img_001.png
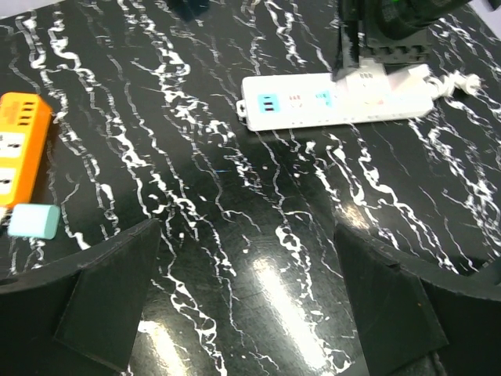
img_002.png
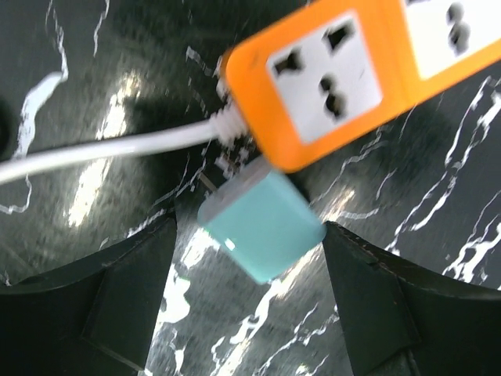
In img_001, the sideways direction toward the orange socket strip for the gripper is left.
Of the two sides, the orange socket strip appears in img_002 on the right.
